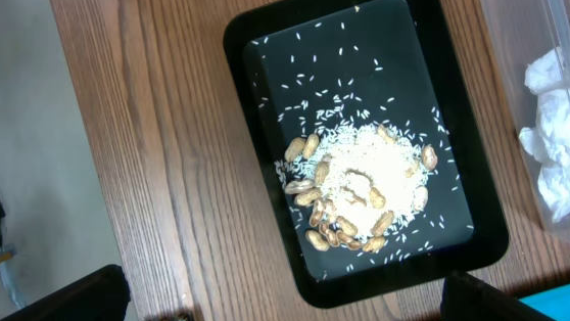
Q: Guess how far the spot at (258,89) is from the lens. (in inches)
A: The spot at (258,89) sits about 12.9 inches away.
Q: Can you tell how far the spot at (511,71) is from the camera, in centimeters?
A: The spot at (511,71) sits about 29.8 centimeters away.
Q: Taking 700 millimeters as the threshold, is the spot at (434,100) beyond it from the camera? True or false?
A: false
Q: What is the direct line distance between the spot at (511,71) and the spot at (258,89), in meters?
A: I get 0.232 meters.
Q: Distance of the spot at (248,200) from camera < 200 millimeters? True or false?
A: false
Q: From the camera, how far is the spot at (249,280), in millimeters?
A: 334 millimeters or so.
